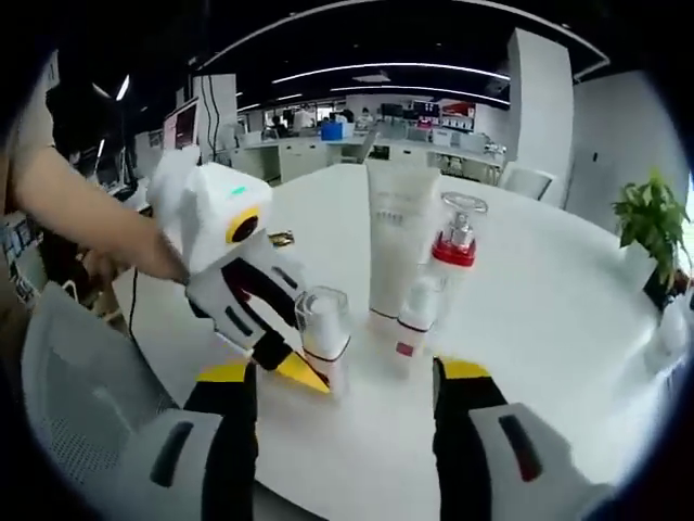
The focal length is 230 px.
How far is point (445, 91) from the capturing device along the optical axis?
3610 millimetres

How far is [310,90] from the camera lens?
421.8cm

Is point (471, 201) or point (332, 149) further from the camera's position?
point (332, 149)

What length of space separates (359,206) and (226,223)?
51.8 centimetres

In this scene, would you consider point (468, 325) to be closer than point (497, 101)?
Yes

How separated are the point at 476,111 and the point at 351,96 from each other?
2.85 metres

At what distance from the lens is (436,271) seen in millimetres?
180

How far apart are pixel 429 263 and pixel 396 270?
3.5cm

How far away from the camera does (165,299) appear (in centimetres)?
30.9

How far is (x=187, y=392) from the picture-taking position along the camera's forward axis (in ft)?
0.59

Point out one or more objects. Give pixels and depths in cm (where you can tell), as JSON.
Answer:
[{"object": "tall white tube", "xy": [401, 233], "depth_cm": 18.8}, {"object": "white round table", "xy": [542, 327]}, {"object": "red collar", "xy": [453, 253], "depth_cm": 16.8}, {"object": "mesh chair", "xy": [77, 391]}, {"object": "small white bottle", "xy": [413, 317], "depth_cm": 16.2}, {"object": "potted plant", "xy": [651, 224]}]

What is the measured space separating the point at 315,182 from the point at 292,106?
5071 mm

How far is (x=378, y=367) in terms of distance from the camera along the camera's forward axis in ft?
0.73

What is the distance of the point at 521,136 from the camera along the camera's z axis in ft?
5.26

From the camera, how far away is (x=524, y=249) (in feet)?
1.35

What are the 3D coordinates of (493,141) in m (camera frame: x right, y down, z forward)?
(3.276, -2.602, 3.711)

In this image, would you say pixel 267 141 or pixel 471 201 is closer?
pixel 471 201

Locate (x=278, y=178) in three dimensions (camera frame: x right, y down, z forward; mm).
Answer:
(-1134, -1405, 3634)
